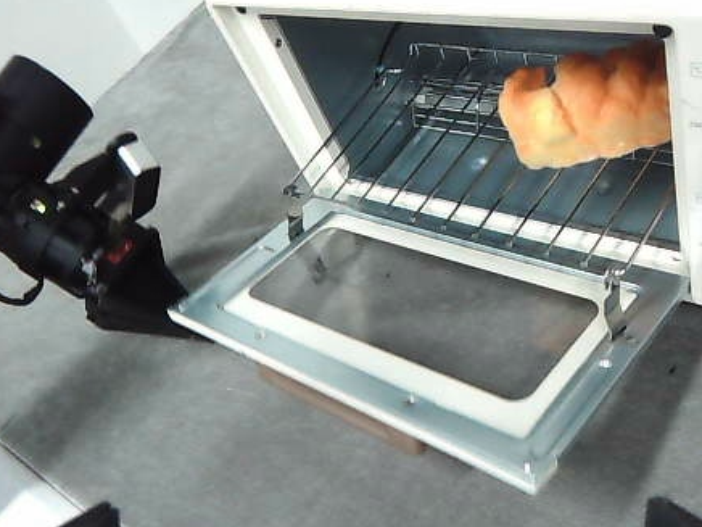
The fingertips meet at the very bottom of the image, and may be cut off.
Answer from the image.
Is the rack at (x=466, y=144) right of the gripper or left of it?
Right
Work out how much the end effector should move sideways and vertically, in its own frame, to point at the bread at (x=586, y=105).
Right: 10.2 cm; up: 5.4 cm
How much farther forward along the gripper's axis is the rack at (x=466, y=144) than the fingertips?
42.1 cm
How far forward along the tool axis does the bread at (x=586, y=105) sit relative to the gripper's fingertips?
27.8 cm
